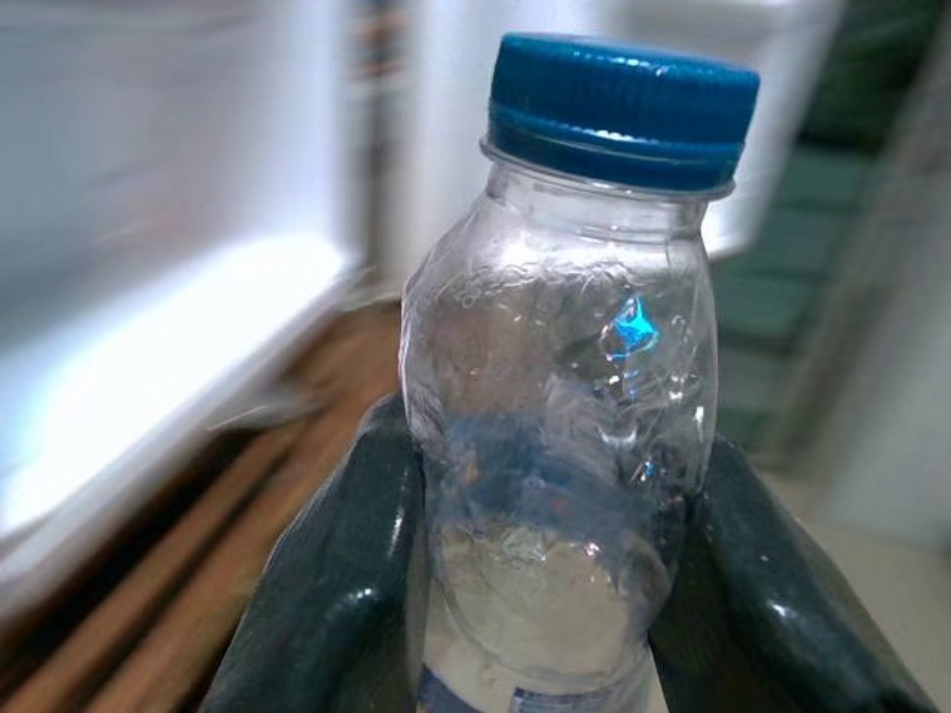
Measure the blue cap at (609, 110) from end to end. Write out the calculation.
True size ≈ 2.8 cm
Opposite edges: (492, 89), (743, 136)
Size in pixels = √((743 − 492)² + (136 − 89)²) = 255 px
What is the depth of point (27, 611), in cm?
24.7
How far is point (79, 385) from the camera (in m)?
0.34
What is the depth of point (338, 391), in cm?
43.2
